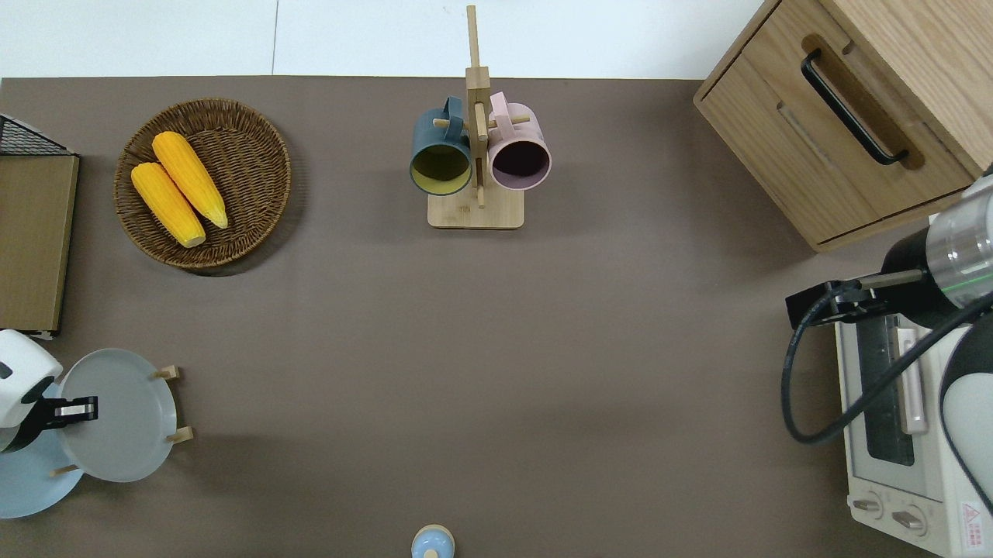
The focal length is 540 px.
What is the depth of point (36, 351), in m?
0.52
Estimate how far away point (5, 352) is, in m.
0.51
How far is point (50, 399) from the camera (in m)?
0.61
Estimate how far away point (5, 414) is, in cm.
49.3
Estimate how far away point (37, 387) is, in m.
0.52
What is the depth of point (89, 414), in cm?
61.0
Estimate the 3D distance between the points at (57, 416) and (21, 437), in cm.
4.6
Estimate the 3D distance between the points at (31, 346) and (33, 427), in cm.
9.7
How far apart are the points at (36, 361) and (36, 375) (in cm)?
1.4
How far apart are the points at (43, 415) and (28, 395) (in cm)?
7.4
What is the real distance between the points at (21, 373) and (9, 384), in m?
0.01
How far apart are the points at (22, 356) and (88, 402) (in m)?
0.12
